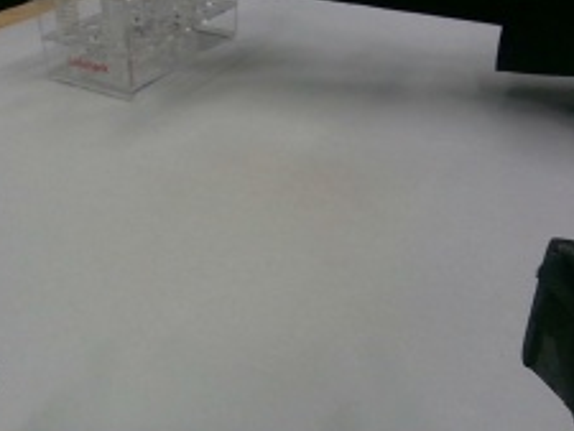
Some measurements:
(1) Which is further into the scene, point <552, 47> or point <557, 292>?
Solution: point <552, 47>
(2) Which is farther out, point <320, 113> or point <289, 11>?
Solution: point <289, 11>
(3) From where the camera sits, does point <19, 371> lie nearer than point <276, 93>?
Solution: yep
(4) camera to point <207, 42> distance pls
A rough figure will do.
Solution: 0.49 m
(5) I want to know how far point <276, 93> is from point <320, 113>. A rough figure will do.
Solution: 0.04 m
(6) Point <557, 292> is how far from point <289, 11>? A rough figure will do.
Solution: 0.53 m
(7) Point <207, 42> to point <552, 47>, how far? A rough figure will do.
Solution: 0.26 m
